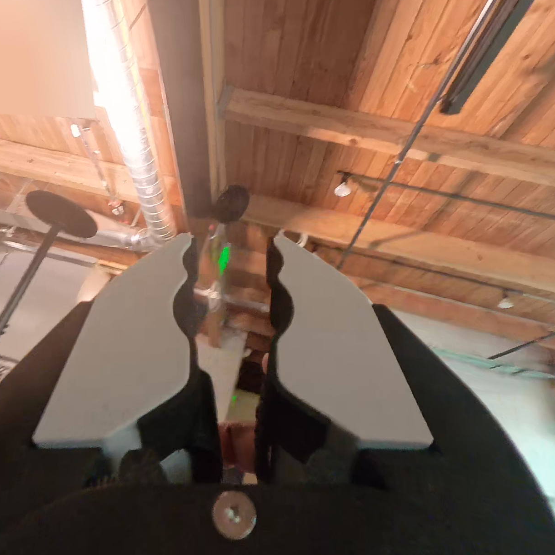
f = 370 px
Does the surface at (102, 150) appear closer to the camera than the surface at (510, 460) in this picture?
no
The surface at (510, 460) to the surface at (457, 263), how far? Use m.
My estimate is 4.08 m.
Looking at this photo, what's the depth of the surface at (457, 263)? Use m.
Maybe 3.79 m.
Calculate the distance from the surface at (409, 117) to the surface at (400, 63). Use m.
Around 0.44 m, point to point.
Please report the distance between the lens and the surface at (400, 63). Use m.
That's 2.45 m.
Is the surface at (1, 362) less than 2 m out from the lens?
no
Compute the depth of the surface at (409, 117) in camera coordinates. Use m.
That's 2.79 m.
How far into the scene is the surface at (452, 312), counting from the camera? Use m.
Its depth is about 4.98 m.
